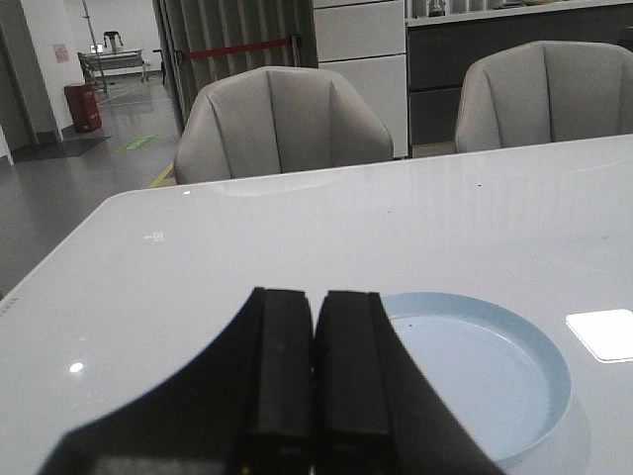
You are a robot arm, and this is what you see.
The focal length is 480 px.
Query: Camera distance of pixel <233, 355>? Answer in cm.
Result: About 8.7 cm
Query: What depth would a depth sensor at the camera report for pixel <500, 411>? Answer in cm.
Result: About 33.5 cm
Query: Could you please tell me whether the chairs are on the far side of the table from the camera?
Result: Yes, they are.
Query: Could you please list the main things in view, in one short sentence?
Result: I can see a plate, a white table, two padded chairs, cabinets, a curtain, a red box on the floor and a dark gripper.
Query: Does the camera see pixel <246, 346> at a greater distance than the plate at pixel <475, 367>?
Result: No
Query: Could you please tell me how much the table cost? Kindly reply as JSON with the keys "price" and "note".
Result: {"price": null, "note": "I'm sorry, but the table's price can't be told from the photo."}
